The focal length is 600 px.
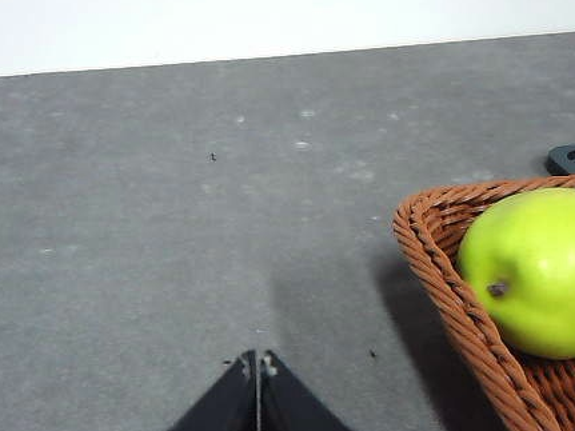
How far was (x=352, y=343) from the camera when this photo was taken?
1.001 feet

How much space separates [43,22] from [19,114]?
0.138 meters

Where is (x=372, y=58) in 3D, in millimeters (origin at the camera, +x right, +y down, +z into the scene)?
(98, -181, 717)

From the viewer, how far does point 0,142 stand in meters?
0.536

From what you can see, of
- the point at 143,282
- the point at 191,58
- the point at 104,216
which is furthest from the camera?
the point at 191,58

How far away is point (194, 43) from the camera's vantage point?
2.329 ft

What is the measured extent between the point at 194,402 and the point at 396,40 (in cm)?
58.4

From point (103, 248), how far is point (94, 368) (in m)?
0.111

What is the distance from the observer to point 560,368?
0.889ft

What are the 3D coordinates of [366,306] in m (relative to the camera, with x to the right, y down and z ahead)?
(0.043, 0.050, 0.332)

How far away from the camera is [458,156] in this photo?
49.3cm

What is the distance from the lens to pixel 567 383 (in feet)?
0.863

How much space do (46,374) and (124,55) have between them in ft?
1.631

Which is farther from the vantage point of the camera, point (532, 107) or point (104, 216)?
point (532, 107)

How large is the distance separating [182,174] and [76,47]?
1.020ft

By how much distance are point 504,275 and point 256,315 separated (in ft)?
0.436

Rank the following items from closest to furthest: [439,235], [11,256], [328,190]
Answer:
1. [439,235]
2. [11,256]
3. [328,190]

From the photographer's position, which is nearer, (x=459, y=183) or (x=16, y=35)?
(x=459, y=183)

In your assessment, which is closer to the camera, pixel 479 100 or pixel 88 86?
pixel 479 100

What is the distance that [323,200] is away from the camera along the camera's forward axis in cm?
43.6

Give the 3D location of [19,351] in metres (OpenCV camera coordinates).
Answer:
(-0.138, 0.070, 0.303)

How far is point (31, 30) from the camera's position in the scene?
0.676 m

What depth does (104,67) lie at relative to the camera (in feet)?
2.326
